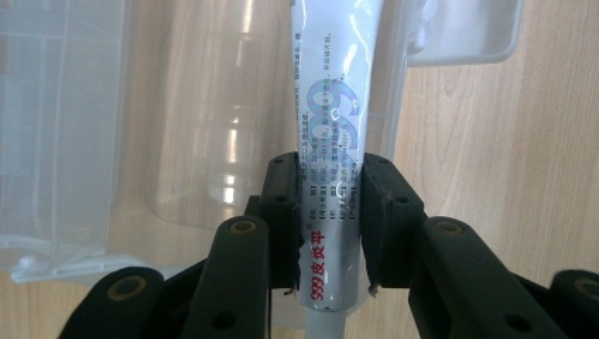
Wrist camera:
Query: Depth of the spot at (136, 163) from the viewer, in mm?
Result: About 259 mm
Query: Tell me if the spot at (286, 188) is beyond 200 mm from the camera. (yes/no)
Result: No
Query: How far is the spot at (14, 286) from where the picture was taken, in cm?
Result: About 28.7 cm
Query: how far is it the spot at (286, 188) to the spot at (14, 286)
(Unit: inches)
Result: About 13.7 in
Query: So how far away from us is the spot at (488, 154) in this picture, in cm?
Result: About 21.6 cm
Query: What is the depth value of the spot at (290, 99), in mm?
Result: About 235 mm
